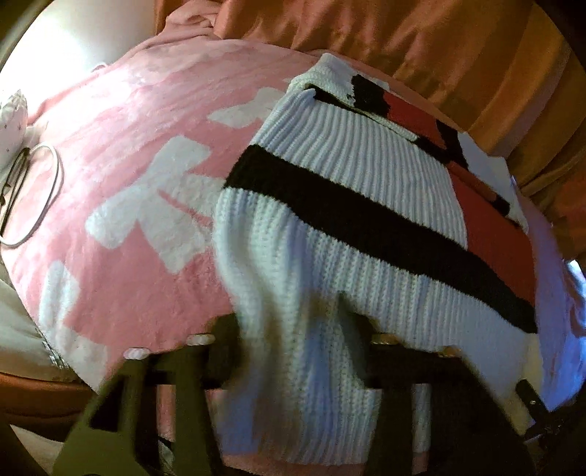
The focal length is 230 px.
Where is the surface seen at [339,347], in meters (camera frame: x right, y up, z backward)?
(0.024, -0.058, -0.108)

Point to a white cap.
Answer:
[11,121]

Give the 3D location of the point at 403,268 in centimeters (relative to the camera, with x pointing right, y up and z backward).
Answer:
(7.4, -2.0, -14.0)

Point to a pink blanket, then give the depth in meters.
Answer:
(139, 190), 0.128 meters

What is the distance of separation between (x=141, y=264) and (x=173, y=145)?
0.334 feet

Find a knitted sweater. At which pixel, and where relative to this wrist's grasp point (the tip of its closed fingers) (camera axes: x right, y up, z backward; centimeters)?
(330, 205), offset (2.4, 5.7, -1.8)

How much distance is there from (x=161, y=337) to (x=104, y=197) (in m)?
0.110

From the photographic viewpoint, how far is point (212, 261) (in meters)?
0.121

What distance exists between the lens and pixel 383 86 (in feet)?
1.066

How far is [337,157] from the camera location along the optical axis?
0.173 meters

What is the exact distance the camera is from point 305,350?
101mm

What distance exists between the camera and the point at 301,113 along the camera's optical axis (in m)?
0.195

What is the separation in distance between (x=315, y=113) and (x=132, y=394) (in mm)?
247

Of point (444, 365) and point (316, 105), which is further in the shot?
point (316, 105)

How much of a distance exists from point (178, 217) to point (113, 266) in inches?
2.11

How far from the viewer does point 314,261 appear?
0.128 metres

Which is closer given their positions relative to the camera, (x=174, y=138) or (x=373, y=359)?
(x=373, y=359)

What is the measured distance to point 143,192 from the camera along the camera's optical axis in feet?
0.423

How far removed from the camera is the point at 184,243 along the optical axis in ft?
0.399

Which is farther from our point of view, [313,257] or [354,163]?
[354,163]
